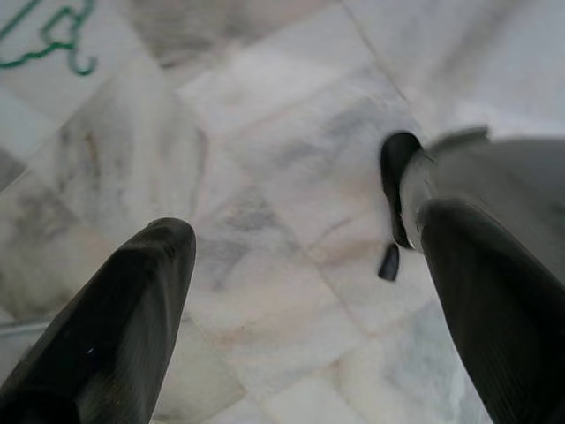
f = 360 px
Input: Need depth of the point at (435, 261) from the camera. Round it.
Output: Depth: 0.09 m.
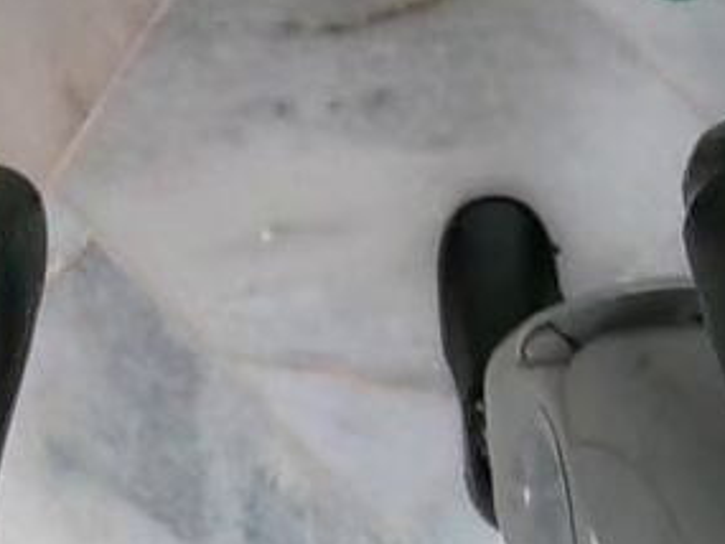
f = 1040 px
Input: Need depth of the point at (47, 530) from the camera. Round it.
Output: Depth: 0.67 m.
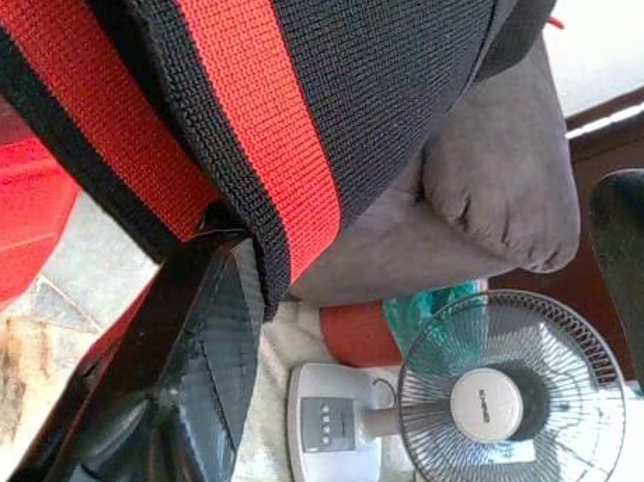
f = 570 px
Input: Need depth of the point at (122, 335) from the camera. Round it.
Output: Depth: 0.07 m.
